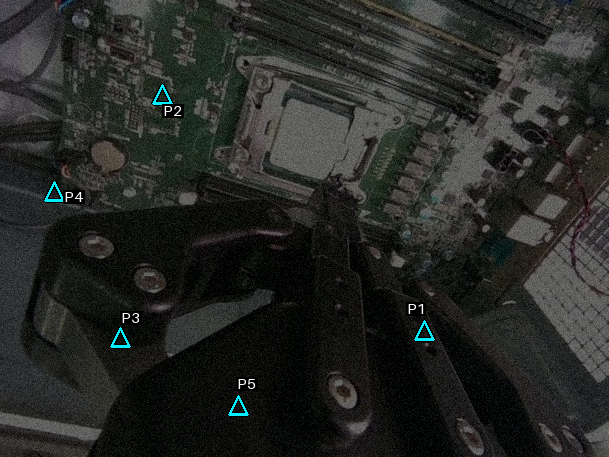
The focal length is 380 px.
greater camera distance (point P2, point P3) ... point P2
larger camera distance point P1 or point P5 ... point P1
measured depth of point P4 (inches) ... 9.8
